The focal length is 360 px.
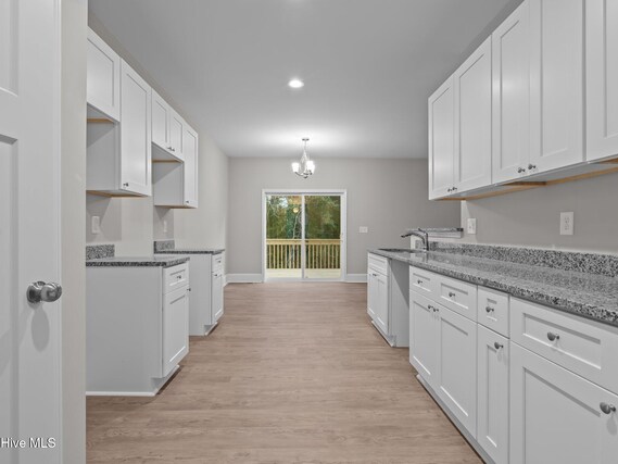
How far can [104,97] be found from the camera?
2108 millimetres

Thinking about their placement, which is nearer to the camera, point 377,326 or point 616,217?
point 616,217

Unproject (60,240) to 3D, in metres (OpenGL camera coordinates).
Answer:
(-0.76, -0.03, -1.09)

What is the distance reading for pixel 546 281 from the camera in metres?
1.44

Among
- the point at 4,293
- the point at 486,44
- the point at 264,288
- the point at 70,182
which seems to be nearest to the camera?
the point at 4,293

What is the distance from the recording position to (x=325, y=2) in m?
2.45

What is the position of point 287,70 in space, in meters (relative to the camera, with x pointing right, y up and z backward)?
(-0.21, 1.56, -3.46)

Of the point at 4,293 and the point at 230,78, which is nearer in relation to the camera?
the point at 4,293

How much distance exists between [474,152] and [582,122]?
3.01 feet

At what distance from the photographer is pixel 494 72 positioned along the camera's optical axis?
2.09 meters

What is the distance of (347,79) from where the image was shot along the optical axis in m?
3.71

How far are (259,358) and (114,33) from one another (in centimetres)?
285

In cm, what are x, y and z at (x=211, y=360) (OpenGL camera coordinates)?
(-80, -105, -293)

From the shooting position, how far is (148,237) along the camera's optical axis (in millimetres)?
3538

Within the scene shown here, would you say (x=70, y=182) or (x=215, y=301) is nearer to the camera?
(x=70, y=182)

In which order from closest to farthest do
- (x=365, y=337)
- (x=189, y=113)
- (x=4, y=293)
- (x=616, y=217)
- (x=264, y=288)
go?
1. (x=4, y=293)
2. (x=616, y=217)
3. (x=365, y=337)
4. (x=189, y=113)
5. (x=264, y=288)

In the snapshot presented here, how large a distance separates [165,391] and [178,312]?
532 mm

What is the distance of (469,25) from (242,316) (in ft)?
12.2

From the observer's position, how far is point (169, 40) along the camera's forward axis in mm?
2920

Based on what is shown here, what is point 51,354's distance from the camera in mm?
1035

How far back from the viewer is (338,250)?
7638 mm

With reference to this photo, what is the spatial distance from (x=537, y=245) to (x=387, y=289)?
54.1 inches

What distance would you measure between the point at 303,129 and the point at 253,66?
2145 mm
